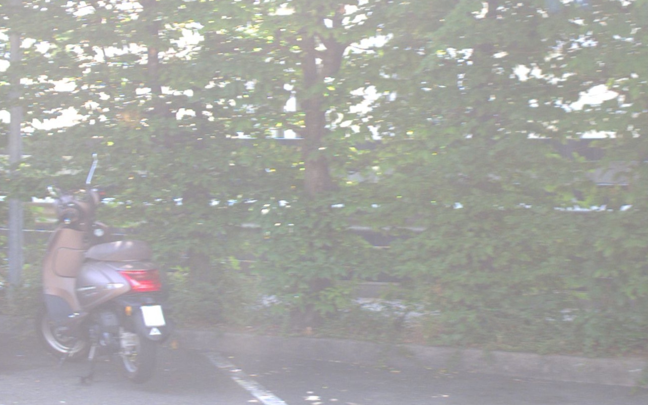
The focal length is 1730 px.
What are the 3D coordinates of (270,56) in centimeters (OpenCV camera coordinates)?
(-38, -102, 1212)

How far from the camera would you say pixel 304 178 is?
12128 mm

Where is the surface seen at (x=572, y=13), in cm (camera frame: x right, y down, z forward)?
(163, -123, 1139)

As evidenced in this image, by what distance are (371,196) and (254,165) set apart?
0.85m

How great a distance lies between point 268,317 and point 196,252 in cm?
68

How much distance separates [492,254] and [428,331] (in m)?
1.05

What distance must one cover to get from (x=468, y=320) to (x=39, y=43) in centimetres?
388

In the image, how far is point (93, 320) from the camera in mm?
10527

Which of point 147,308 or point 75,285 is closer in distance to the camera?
point 147,308

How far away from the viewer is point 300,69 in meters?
11.9

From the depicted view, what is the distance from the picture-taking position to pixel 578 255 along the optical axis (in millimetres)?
10639

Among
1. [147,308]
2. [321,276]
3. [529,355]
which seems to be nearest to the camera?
[147,308]

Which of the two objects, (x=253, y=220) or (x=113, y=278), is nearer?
(x=113, y=278)

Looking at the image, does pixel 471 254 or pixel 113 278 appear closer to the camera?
pixel 113 278

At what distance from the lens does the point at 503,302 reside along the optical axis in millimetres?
11062

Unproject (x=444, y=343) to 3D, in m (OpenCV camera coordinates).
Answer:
(0.77, 0.89, 11.06)

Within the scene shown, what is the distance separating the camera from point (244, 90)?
11319mm

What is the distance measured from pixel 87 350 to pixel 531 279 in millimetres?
2934

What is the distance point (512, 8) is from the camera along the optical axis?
1139cm

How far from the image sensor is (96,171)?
12257 millimetres

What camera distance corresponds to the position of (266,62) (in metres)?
11.4

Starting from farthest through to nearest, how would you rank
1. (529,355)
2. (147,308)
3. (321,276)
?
(321,276)
(529,355)
(147,308)

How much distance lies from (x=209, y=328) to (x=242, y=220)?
84cm
